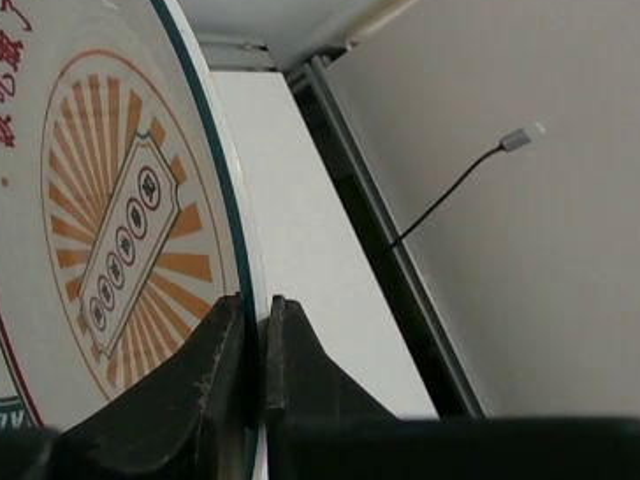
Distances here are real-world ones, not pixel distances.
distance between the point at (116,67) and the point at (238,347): 9.1 cm.
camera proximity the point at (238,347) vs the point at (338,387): The point at (338,387).
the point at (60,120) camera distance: 18.9 cm.
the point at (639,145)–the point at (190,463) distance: 85.1 cm.
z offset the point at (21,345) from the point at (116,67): 5.8 cm.
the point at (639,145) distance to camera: 81.3 cm.
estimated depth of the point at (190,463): 6.4 cm.
